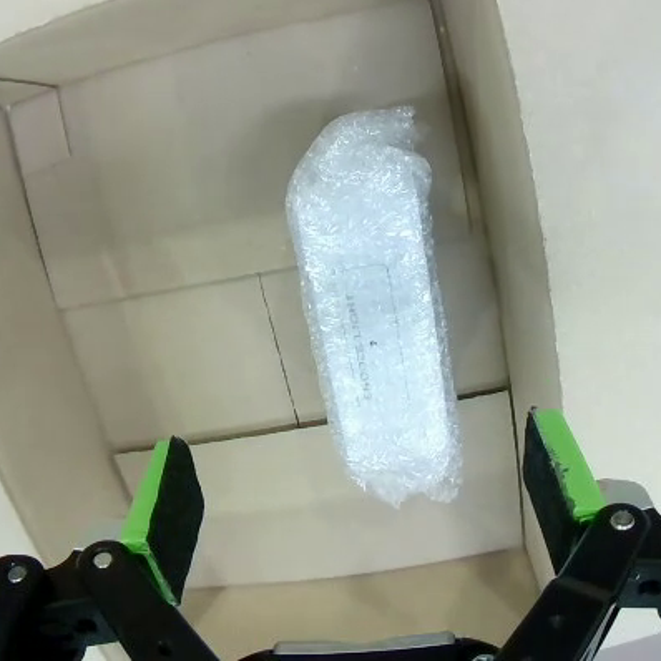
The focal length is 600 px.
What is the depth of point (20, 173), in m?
0.315
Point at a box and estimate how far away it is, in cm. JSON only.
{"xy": [52, 274], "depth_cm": 32.9}
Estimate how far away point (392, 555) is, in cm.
36.4
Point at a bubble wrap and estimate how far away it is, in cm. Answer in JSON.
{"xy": [357, 200], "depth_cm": 22.4}
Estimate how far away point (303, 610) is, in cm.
35.0
